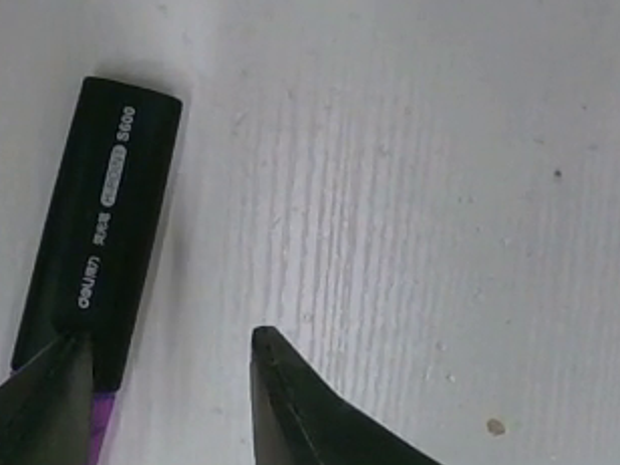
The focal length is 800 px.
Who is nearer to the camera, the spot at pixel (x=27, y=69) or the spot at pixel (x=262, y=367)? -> spot at pixel (x=262, y=367)
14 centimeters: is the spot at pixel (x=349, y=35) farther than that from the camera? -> yes
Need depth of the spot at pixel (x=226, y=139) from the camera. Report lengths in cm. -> 19.4
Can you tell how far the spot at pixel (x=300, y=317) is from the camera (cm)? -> 20.8
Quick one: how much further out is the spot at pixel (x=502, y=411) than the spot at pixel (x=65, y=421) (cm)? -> 11.6
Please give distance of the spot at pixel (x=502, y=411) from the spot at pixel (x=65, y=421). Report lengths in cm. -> 14.6
